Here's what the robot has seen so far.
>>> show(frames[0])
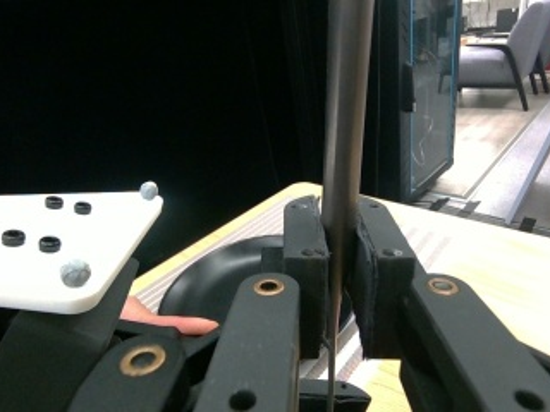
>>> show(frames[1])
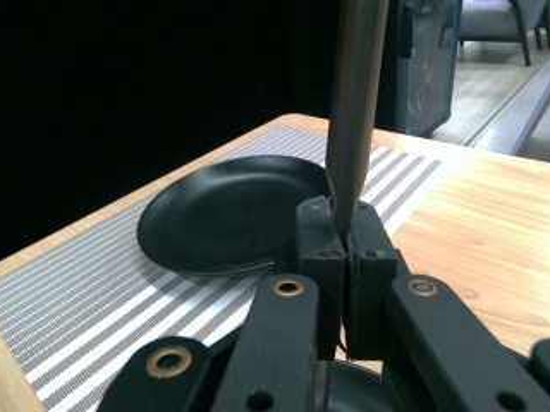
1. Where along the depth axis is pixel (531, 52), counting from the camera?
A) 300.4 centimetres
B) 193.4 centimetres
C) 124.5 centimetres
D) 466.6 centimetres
A
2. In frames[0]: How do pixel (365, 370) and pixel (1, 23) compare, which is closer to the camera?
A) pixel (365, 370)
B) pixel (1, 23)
A
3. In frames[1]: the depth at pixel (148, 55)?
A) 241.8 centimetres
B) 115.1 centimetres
B
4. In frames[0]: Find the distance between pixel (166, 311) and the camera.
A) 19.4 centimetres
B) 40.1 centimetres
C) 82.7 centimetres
B
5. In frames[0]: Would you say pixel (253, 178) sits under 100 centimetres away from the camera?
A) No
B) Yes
A
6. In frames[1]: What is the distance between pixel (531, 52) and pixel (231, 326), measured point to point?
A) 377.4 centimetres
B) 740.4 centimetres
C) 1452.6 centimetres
A
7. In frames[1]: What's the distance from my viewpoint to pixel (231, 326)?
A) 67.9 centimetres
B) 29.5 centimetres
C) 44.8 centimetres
B
